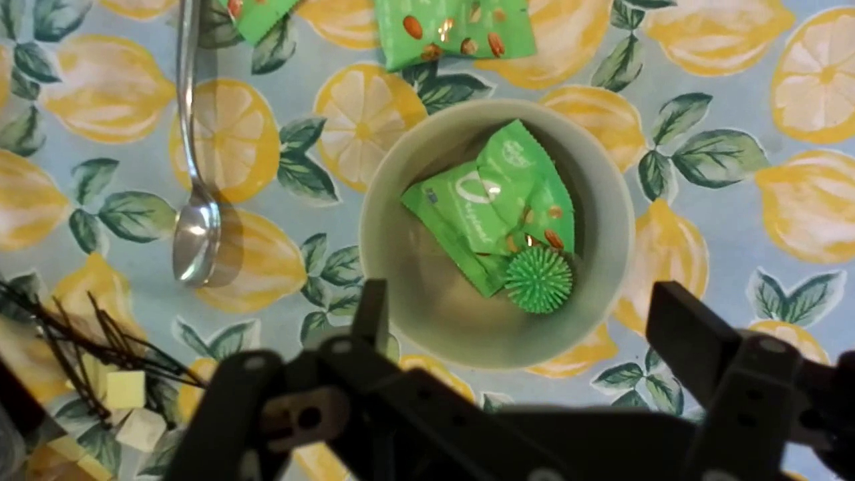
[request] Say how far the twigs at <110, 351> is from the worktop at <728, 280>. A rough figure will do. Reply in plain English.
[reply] ~421 mm
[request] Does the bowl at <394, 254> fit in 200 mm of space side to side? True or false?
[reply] true
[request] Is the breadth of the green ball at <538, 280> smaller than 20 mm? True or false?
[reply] false
